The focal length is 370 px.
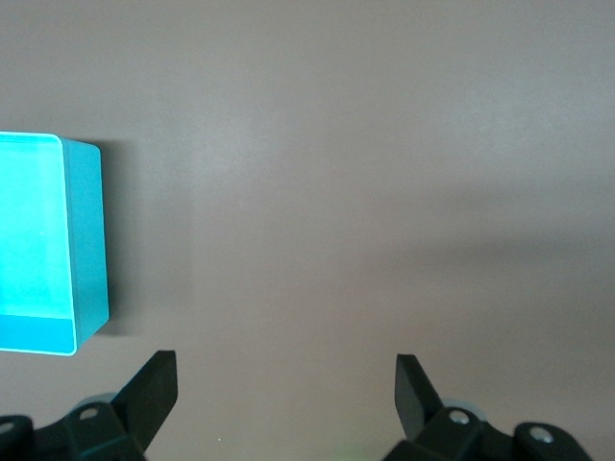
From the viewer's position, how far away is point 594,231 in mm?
566

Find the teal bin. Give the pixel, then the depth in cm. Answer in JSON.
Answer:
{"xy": [86, 241], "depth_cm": 57.5}

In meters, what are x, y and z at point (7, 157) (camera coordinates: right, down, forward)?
(-0.500, -0.126, 0.608)

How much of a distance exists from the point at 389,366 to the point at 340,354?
0.277 ft

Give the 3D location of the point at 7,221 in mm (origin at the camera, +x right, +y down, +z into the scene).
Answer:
(-515, -23, 626)

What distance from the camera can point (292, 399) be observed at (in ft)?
2.121

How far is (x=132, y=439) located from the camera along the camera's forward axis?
0.088 metres

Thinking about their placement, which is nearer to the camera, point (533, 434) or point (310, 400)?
point (533, 434)

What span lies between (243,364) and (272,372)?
0.169 ft

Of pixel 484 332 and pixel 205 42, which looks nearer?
pixel 205 42

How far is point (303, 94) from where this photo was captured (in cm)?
56.1

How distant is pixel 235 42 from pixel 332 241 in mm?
335

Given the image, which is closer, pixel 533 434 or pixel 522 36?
pixel 533 434

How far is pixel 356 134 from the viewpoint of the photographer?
1.856 feet

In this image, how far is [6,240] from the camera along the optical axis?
63.2 centimetres

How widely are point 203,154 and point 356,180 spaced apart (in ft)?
0.798

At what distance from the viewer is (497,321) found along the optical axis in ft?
1.968

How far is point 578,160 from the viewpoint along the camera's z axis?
0.551 meters
